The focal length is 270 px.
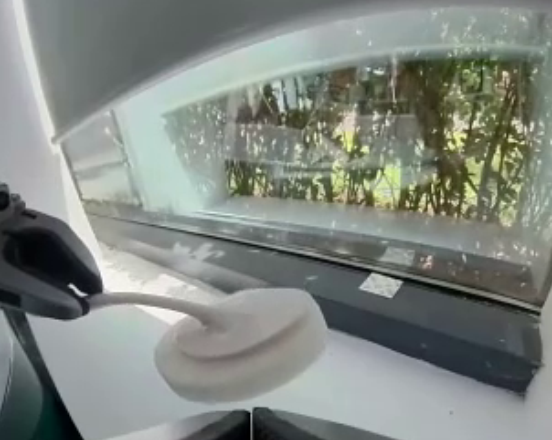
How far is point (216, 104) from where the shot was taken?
53.1 centimetres

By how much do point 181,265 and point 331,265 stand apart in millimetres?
275

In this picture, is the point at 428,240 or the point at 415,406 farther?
the point at 428,240

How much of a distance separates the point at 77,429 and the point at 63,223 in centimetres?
23.7

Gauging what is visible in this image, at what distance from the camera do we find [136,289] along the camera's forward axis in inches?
18.59

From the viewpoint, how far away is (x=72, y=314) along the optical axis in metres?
0.18

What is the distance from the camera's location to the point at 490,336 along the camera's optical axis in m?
0.22

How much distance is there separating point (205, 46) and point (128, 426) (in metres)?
0.39

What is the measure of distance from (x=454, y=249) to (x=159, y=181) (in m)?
0.69

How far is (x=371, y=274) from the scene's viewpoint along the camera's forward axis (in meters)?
0.34

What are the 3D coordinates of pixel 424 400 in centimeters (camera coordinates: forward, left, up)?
(21.3, -14.7, -16.5)

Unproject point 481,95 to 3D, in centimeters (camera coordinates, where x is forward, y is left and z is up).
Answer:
(28.0, -23.6, 15.0)

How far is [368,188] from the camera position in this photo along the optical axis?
1.325 ft

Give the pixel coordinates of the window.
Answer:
[392, 168]

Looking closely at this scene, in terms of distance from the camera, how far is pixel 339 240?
0.43 m

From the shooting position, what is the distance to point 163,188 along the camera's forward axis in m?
0.73

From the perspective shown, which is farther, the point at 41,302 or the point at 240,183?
the point at 240,183

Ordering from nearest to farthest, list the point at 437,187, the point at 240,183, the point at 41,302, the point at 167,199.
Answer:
the point at 41,302, the point at 437,187, the point at 240,183, the point at 167,199
